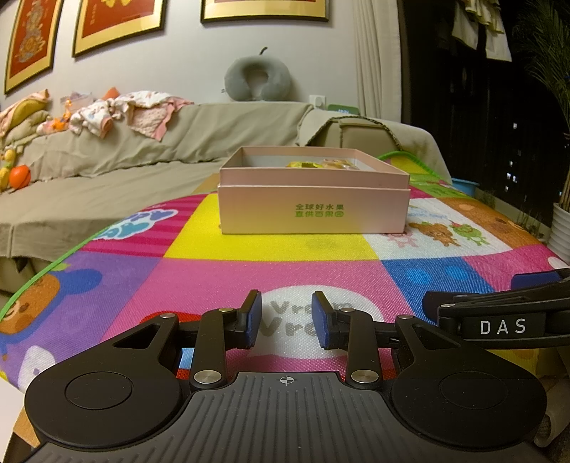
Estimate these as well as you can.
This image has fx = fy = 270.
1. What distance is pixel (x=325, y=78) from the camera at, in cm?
About 124.1 centimeters.
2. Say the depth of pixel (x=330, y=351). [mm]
About 137 millimeters.
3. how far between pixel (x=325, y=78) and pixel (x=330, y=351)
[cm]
About 143.9 centimeters.
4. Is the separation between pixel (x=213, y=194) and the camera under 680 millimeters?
Yes.
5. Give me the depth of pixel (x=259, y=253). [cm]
About 23.6 centimeters.
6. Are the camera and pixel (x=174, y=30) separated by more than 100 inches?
No.
